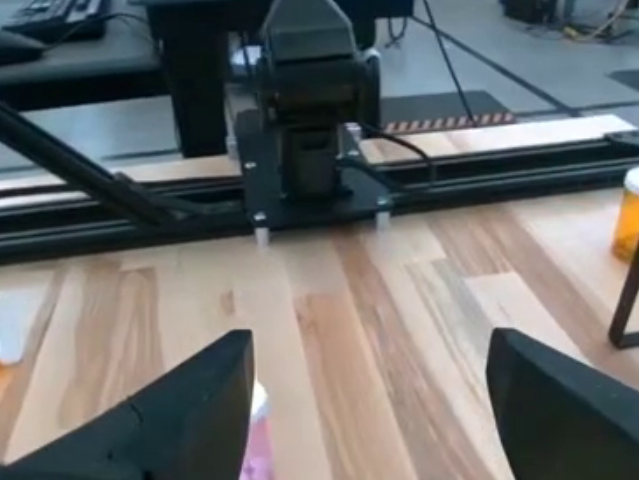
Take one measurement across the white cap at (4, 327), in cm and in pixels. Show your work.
Actual size ≈ 4.5 cm
Opposite edges: (2, 296), (8, 364)
Apparent size = sqrt((8 - 2)^2 + (364 - 296)^2) = 68 px
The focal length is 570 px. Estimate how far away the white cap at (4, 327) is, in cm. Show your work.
Depth = focal length * actual size / apparent size = 570 * 4.5 / 68 = 37.7 cm
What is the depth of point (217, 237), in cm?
49.6
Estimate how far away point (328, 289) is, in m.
0.43
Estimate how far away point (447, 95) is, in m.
3.23
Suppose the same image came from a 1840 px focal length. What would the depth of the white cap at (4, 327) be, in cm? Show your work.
Depth = focal length * actual size / apparent size = 1840 * 4.5 / 68 = 121.8 cm
